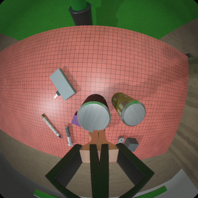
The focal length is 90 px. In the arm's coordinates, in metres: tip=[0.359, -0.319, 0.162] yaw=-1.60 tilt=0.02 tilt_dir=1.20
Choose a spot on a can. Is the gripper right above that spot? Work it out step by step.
Can: at (94, 114)
Spot straight below the gripper: (98, 116)
Error right in the image ≈ -0.009 m
Error up in the image ≈ 0.006 m
Image right, in the arm's axes = (cos(yaw), sin(yaw)) = (cos(-1.60), sin(-1.60)) = (-0.029, -1.000)
Image up, in the arm's axes = (-sin(yaw), cos(yaw)) = (1.000, -0.029)
Move = error right × image right + error up × image up = -0.009 × (-0.029, -1.000) + 0.006 × (1.000, -0.029) = (0.006, 0.009) m
Goal = tip + move = (0.359, -0.319) + (0.006, 0.009) = (0.365, -0.310) m
Distance to move = √(0.006² + 0.009²) = 0.011 m
Lined up (within 0.02 m)? 0.011 < 0.02, so yes
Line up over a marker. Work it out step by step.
Marker: at (50, 126)
Spot straight below the gripper: (98, 116)
Error right in the image ≈ -0.192 m
Error up in the image ≈ -0.089 m
Image right, in the arm's axes = (cos(yaw), sin(yaw)) = (cos(-1.60), sin(-1.60)) = (-0.029, -1.000)
Image up, in the arm's axes = (-sin(yaw), cos(yaw)) = (1.000, -0.029)
Move = error right × image right + error up × image up = -0.192 × (-0.029, -1.000) + (-0.089) × (1.000, -0.029) = (-0.083, 0.195) m
Goal = tip + move = (0.359, -0.319) + (-0.083, 0.195) = (0.276, -0.124) m
Distance to move = √((-0.083)² + 0.195²) = 0.212 m
Lined up to begin with (within 0.02 m)? 0.212 ≥ 0.02, so no
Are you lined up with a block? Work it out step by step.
Block: at (62, 84)
Spot straight below the gripper: (98, 116)
Error right in the image ≈ -0.110 m
Error up in the image ≈ 0.068 m
Image right, in the arm's axes = (cos(yaw), sin(yaw)) = (cos(-1.60), sin(-1.60)) = (-0.029, -1.000)
Image up, in the arm's axes = (-sin(yaw), cos(yaw)) = (1.000, -0.029)
Move = error right × image right + error up × image up = -0.110 × (-0.029, -1.000) + 0.068 × (1.000, -0.029) = (0.071, 0.108) m
Goal = tip + move = (0.359, -0.319) + (0.071, 0.108) = (0.430, -0.211) m
Distance to move = √(0.071² + 0.108²) = 0.129 m
Lined up (within 0.02 m)? 0.129 ≥ 0.02, so no
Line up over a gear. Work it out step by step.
Gear: at (121, 139)
Spot straight below the gripper: (98, 116)
Error right in the image ≈ 0.082 m
Error up in the image ≈ -0.141 m
Image right, in the arm's axes = (cos(yaw), sin(yaw)) = (cos(-1.60), sin(-1.60)) = (-0.029, -1.000)
Image up, in the arm's axes = (-sin(yaw), cos(yaw)) = (1.000, -0.029)
Move = error right × image right + error up × image up = 0.082 × (-0.029, -1.000) + (-0.141) × (1.000, -0.029) = (-0.143, -0.078) m
Goal = tip + move = (0.359, -0.319) + (-0.143, -0.078) = (0.216, -0.397) m
Distance to move = √((-0.143)² + (-0.078)²) = 0.163 m
Lined up to begin with (within 0.02 m)? 0.163 ≥ 0.02, so no
